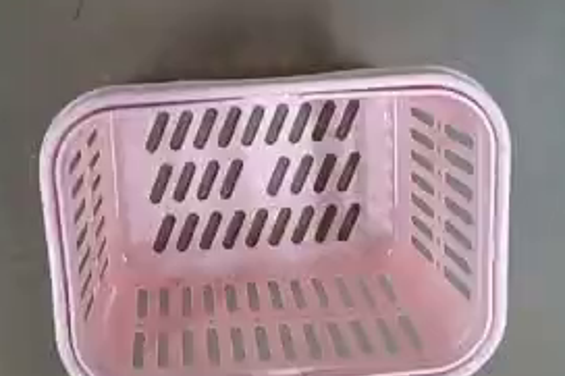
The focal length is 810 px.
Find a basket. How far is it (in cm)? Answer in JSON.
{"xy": [262, 237], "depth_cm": 62.6}
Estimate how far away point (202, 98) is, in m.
0.449
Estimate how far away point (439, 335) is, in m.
0.515
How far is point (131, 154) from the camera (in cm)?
61.2
